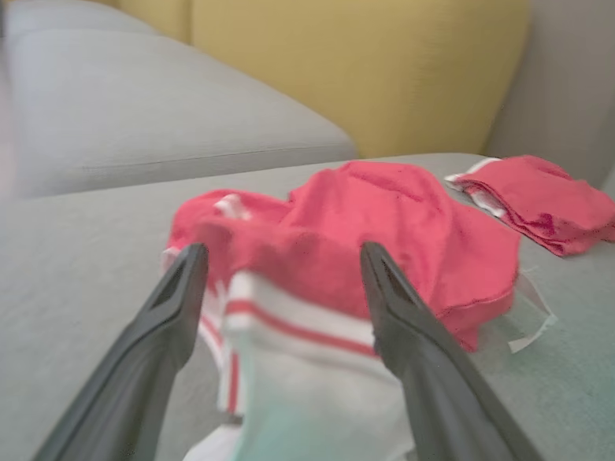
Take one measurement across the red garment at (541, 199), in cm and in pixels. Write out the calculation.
True span ≈ 15.6 cm
Endpoints: (484, 164), (608, 241)
Apparent span = √((608 - 484)² + (241 - 164)²) = 146 px
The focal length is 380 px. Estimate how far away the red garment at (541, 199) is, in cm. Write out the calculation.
Depth = focal length · true span / apparent span = 380 · 15.6 / 146 = 40.6 cm
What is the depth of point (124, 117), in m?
0.597
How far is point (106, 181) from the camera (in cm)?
50.6
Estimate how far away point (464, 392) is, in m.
0.062
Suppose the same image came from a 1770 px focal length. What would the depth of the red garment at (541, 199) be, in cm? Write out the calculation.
Depth = focal length · true span / apparent span = 1770 · 15.6 / 146 = 189.1 cm
